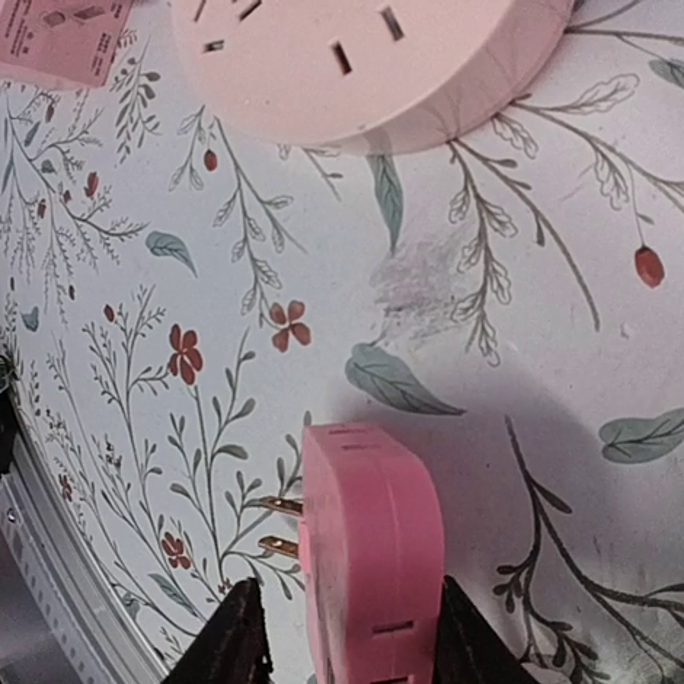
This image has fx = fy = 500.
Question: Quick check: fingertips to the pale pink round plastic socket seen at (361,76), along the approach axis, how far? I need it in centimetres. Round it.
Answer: About 3 centimeters

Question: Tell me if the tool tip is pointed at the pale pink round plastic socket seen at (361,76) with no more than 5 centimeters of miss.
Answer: No

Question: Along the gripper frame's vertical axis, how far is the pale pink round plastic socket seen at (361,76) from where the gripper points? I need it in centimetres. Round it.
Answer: Up by 10 centimeters

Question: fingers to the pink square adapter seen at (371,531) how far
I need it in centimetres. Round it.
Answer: About 3 centimeters

